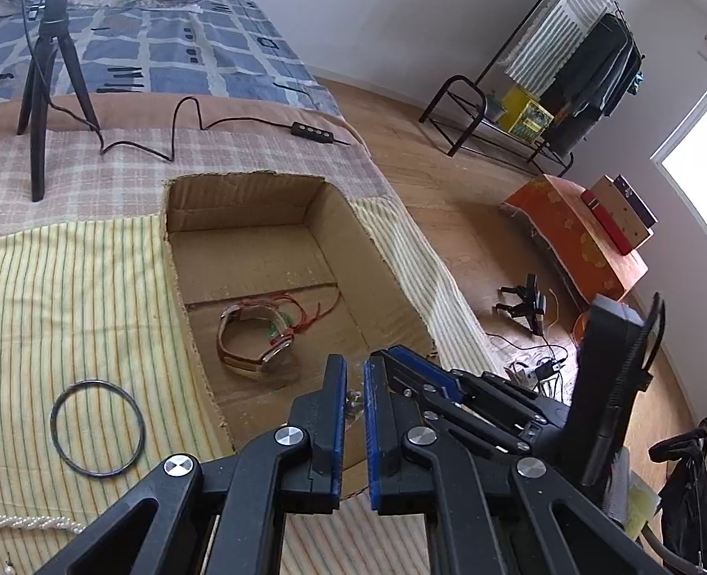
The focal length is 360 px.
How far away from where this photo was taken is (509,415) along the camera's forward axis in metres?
0.19

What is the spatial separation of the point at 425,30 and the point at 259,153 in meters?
1.72

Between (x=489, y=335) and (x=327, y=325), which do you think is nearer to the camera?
(x=327, y=325)

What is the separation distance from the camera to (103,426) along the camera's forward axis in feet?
0.59

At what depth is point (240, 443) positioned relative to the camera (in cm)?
21.8

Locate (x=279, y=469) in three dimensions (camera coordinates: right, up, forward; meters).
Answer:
(-0.016, -0.040, 0.069)

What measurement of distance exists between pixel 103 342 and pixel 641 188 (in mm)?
3373

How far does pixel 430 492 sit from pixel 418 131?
74.27 inches

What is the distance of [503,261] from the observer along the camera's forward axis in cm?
131.3

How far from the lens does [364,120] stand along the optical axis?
1.48m

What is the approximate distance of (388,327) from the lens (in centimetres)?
31.1

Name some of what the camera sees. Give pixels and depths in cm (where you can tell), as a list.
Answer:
- open cardboard box (247, 181): 29.7 cm
- ring light tripod (43, 103)
- black ring (98, 428)

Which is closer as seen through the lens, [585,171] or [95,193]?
[95,193]

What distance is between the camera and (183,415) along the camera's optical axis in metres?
0.21

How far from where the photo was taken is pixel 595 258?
1266 millimetres

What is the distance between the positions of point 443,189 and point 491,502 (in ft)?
4.82

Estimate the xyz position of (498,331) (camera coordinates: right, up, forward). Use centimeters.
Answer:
(44.6, -13.7, 102.2)

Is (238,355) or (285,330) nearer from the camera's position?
(238,355)
